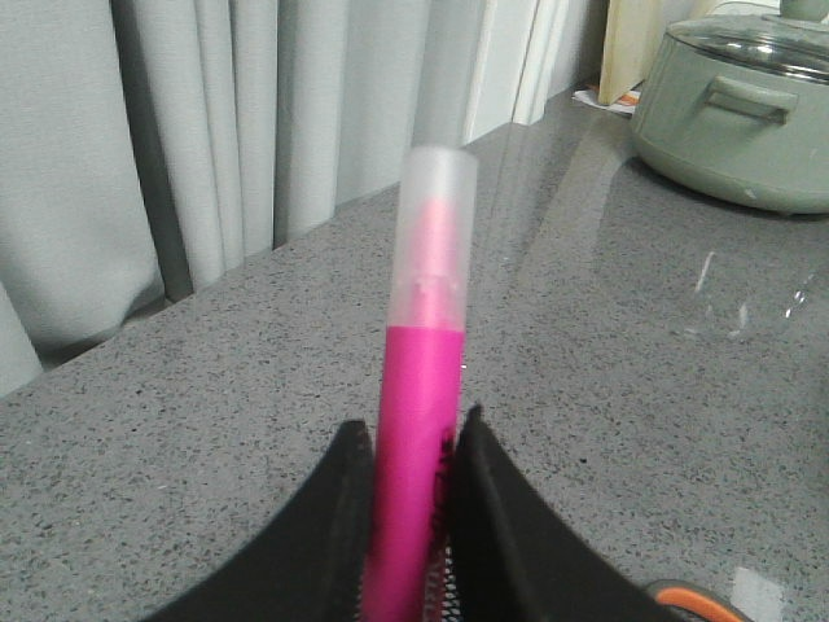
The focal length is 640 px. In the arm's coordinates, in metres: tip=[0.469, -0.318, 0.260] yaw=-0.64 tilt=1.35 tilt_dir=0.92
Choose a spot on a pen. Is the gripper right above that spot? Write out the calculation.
Pen: at (433, 240)
Spot straight below the gripper: (413, 467)
Error right in the picture: about 0.001 m
Error up in the picture: about 0.022 m
Picture right, in the arm's axes = (cos(yaw), sin(yaw)) = (cos(-0.64), sin(-0.64)) = (0.802, -0.597)
Picture up, in the arm's axes = (-sin(yaw), cos(yaw)) = (0.597, 0.802)
Move = error right * picture right + error up * picture up = 0.001 * (0.802, -0.597) + 0.022 * (0.597, 0.802) = (0.014, 0.017) m
Target = tip + move = (0.469, -0.318) + (0.014, 0.017) = (0.483, -0.301) m
Length of the move = sqrt(0.014^2 + 0.017^2) = 0.022 m
Lined up (within 0.02 m)? 0.022 >= 0.02, so no
